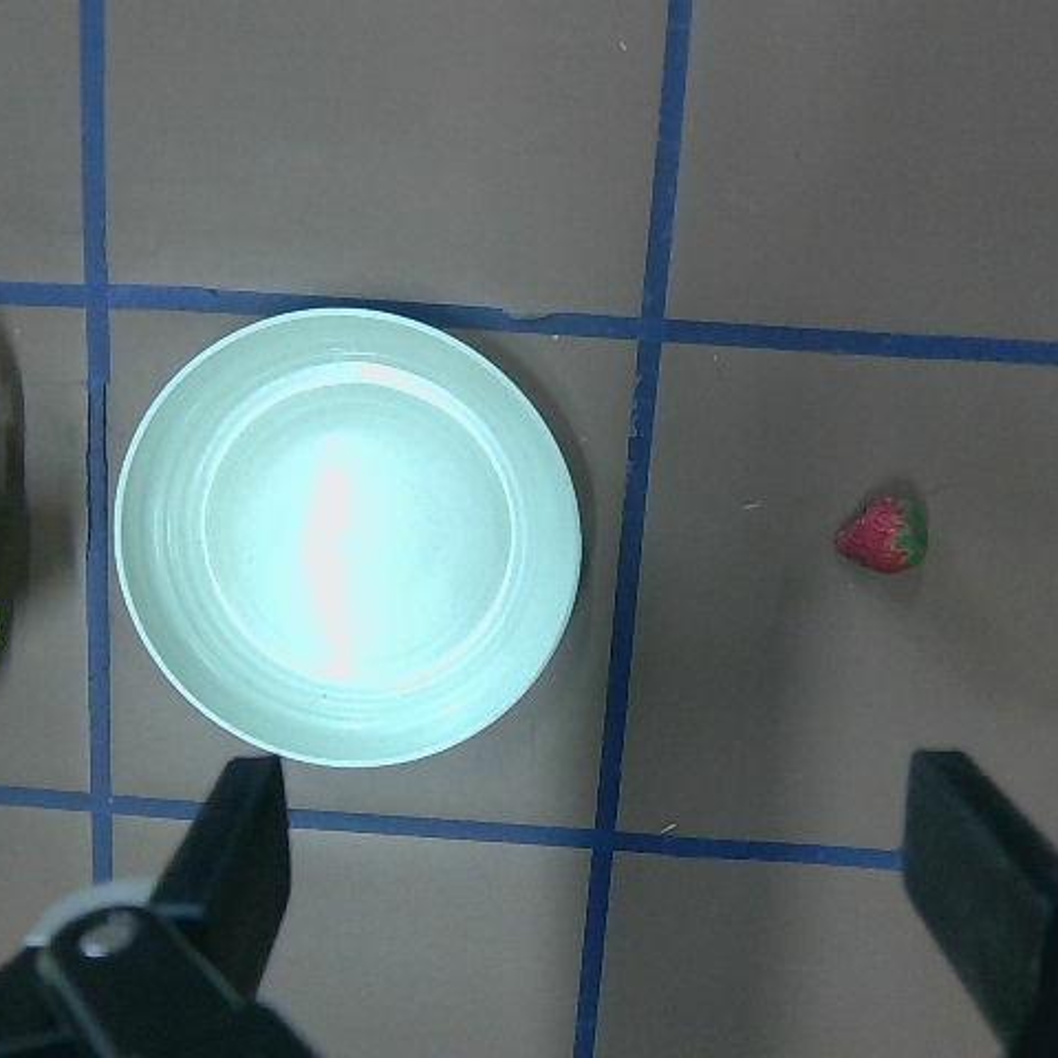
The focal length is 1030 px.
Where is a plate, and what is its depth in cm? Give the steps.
Location: (349, 523)
Endpoints: (180, 372), (512, 704)
Size in the image = √((512 − 180)² + (704 − 372)²) = 470 px
Physical size ≈ 19.9 cm
Depth = focal length × physical size ÷ size in the image = 1030 × 19.9 ÷ 470 = 43.6 cm
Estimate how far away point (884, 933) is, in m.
0.492
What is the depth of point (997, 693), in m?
0.467
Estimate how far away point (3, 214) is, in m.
0.439
